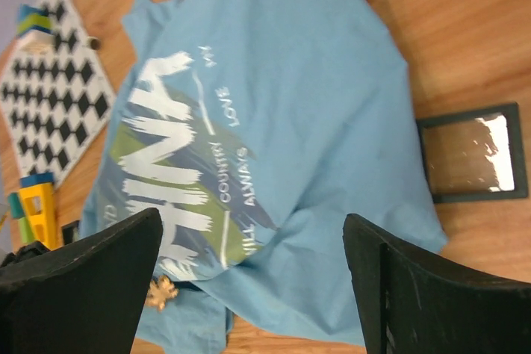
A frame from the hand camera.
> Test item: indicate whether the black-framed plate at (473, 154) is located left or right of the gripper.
Right.
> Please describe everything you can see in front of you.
A blue t-shirt with a green patch and large white lettering is spread out on a wooden surface. To its right is a black-framed rectangular object, and to the left are a black-and-white checkered item and a yellow and blue object. A small tan object lies near the bottom of the shirt, and two dark gripper fingers reach in from the lower edge.
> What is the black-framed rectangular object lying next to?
It is lying on the wooden surface next to the right side of the blue t-shirt.
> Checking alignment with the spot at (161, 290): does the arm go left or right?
Left.
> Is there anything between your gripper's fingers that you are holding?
No, my gripper is open and isn't holding anything.
